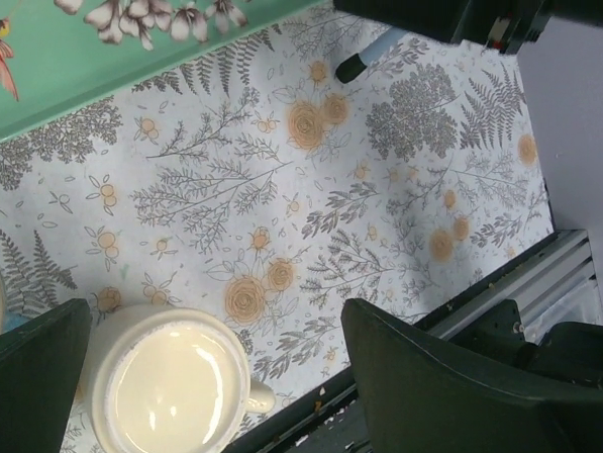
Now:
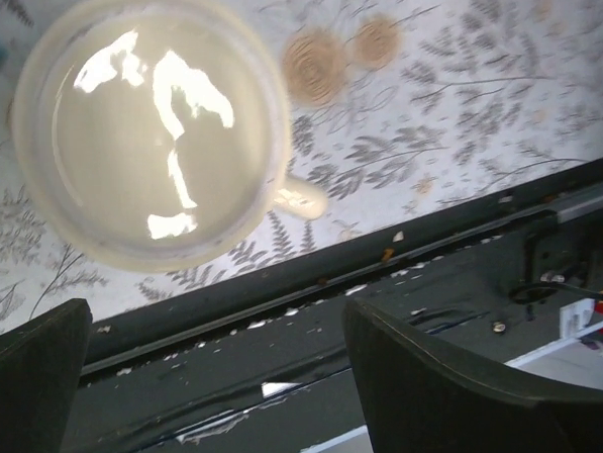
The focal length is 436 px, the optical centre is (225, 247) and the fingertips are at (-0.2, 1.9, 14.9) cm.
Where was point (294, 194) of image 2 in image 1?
[255, 400]
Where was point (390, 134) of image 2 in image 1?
[301, 327]
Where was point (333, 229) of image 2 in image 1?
[277, 399]
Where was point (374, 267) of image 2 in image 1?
[310, 417]
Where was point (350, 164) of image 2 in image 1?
[280, 352]
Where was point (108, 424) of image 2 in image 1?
out of view
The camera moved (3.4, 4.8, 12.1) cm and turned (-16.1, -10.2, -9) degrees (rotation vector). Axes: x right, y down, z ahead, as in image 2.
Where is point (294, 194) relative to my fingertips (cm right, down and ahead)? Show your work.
Same point in image 1: (255, 400)
Lens distortion: small
Corrected for the turn = (255, 400) rotated by (16.1, 10.2, 9) degrees = (317, 282)
Disparity in y = 282 − 194 = 88 px
Pixels from centre = 282 − 247 = 35 px
Depth = (focal length × move down − pixels from centre × move ahead) ÷ disparity = (436 × 4.8 − 35 × 12.1) ÷ 88 = (2092.8 − 423.5) ÷ 88 = 1669.3 ÷ 88 = 19.0 cm
Right of the camera = (x − centre x) × depth ÷ focal length = (294 − 225) × 19.0 ÷ 436 = 3.0 cm
Down from the camera = (y − centre y) × depth ÷ focal length = (194 − 247) × 19.0 ÷ 436 = -2.3 cm
From the fingertips = (right, down, depth) − fingertips = (3.0, -2.3, 19.0) − (-0.2, 1.9, 14.9) = (3.2, -4.2, 4.1) cm
If I closed now, would that point be between the fingertips? no
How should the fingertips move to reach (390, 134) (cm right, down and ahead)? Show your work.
Same point in image 1: (301, 327)
Lens distortion: small
Corrected for the turn = (301, 327) rotated by (16.1, 10.2, 9) degrees = (378, 222)
Disparity in y = 222 − 134 = 88 px
Pixels from centre = 222 − 247 = -25 px
Depth = (focal length × move down − pixels from centre × move ahead) ÷ disparity = (436 × 4.8 − (-25) × 12.1) ÷ 88 = (2092.8 − (-302.5)) ÷ 88 = 2395.3 ÷ 88 = 27.2 cm
Right of the camera = (x − centre x) × depth ÷ focal length = (390 − 225) × 27.2 ÷ 436 = 10.3 cm
Down from the camera = (y − centre y) × depth ÷ focal length = (134 − 247) × 27.2 ÷ 436 = -7.0 cm
From the fingertips = (right, down, depth) − fingertips = (10.3, -7.0, 27.2) − (-0.2, 1.9, 14.9) = (10.5, -8.9, 12.3) cm
If I closed now, would that point be between the fingertips? no
